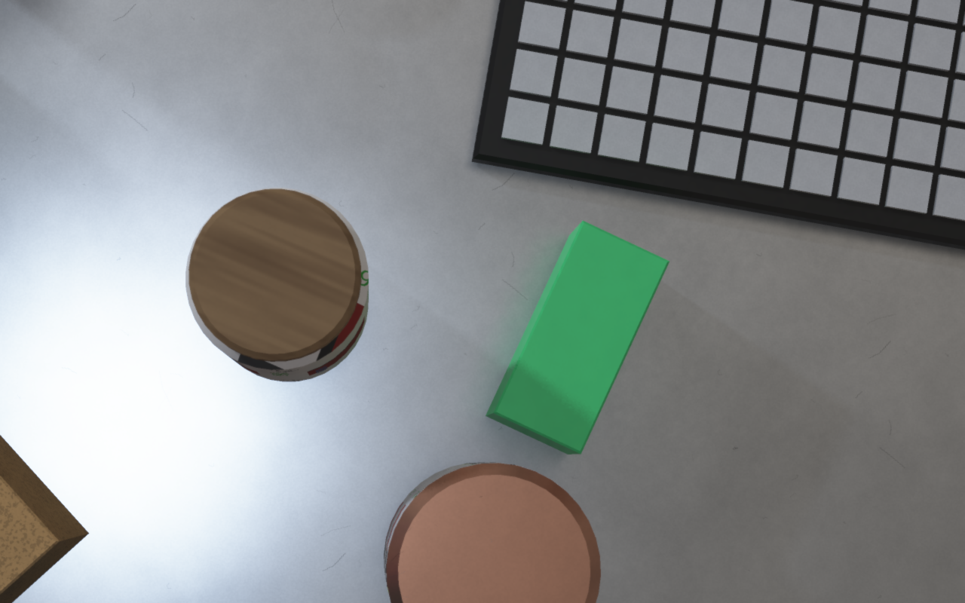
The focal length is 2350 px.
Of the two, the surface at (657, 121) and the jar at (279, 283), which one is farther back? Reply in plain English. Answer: The surface at (657, 121), by depth.
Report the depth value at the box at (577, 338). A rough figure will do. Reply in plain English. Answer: That's 862 mm.
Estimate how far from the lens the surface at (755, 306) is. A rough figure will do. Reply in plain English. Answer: I'd estimate 926 mm.
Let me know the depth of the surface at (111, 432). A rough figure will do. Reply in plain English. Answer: Close to 910 mm.
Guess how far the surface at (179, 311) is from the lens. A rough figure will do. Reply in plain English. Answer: Roughly 915 mm from the viewpoint.
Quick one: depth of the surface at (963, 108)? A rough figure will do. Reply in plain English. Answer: About 918 mm from the camera.
